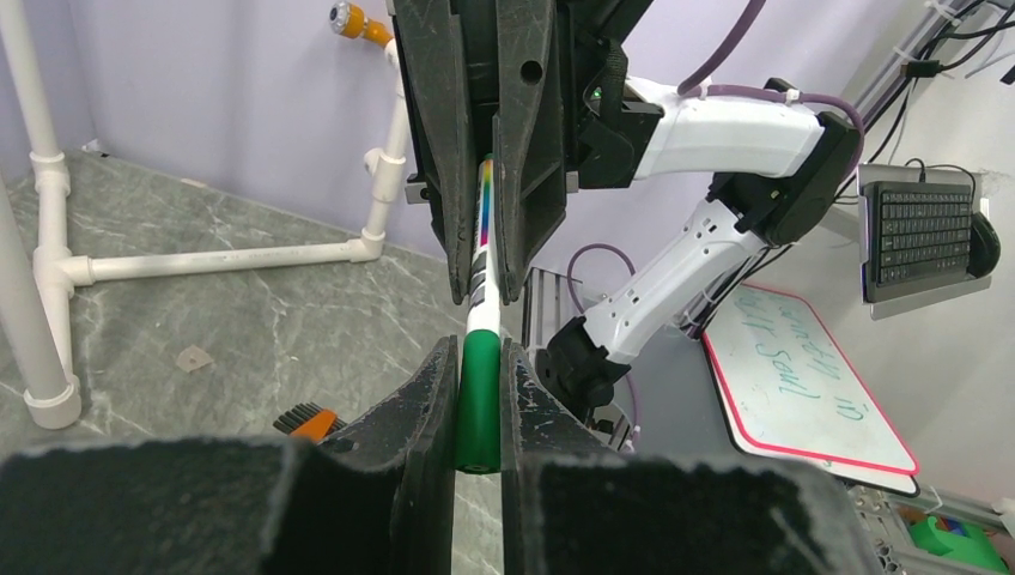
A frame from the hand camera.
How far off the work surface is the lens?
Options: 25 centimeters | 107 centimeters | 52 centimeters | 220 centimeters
52 centimeters
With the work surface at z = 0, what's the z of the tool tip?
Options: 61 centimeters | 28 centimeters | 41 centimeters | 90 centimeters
41 centimeters
